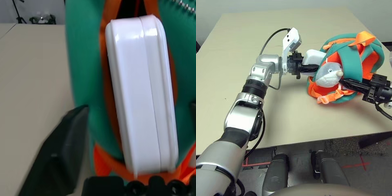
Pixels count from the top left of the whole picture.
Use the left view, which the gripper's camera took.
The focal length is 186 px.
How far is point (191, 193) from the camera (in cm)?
6.2
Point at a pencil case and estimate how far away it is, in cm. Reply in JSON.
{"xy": [141, 90], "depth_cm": 10.5}
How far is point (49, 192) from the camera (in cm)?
7.4
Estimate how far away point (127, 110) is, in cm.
10.6
